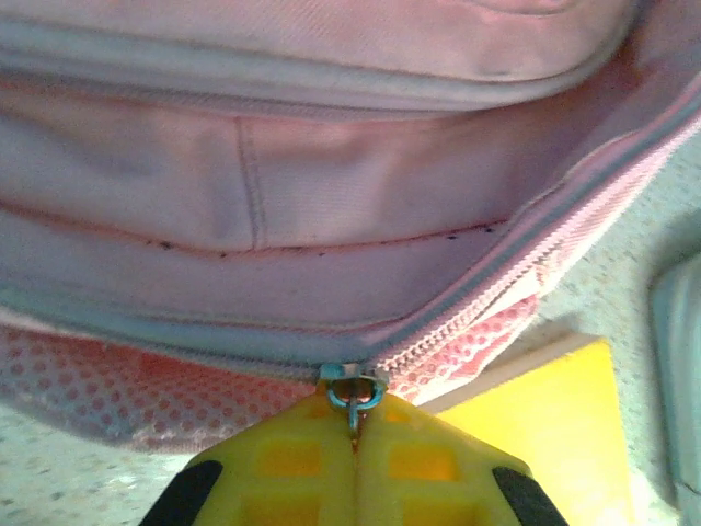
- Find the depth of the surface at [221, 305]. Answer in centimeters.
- Roughly 12.2 cm.
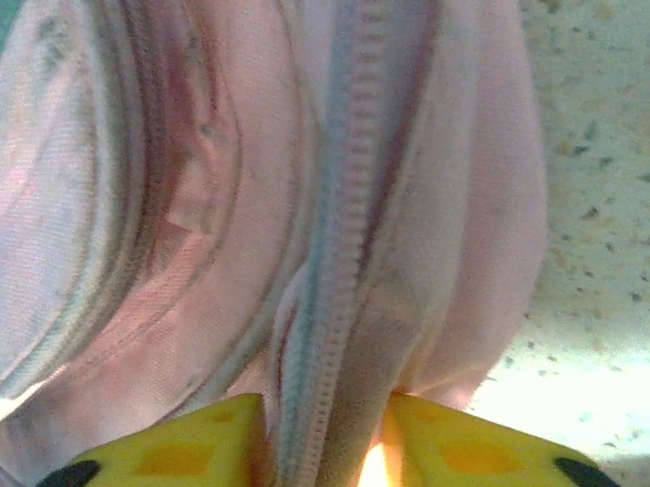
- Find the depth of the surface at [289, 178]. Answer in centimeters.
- Roughly 10.6 cm.
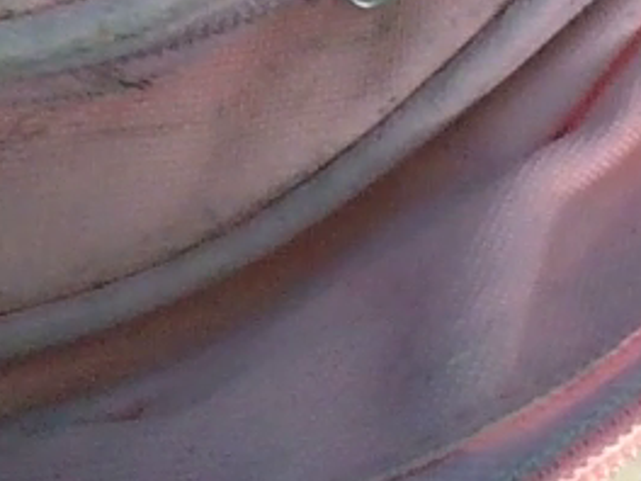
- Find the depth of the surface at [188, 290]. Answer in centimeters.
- Roughly 12.7 cm.
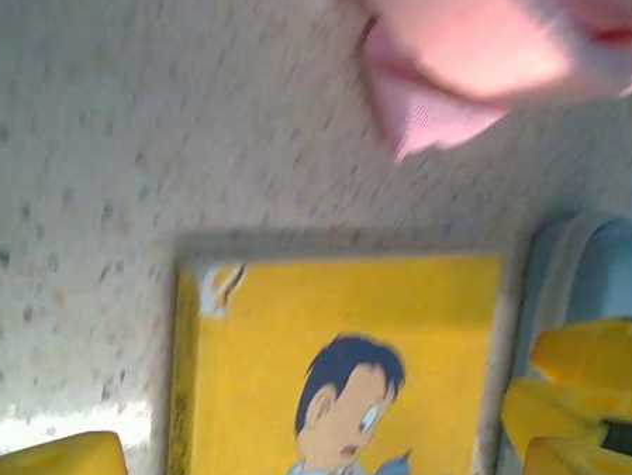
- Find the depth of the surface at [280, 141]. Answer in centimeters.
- Roughly 17.4 cm.
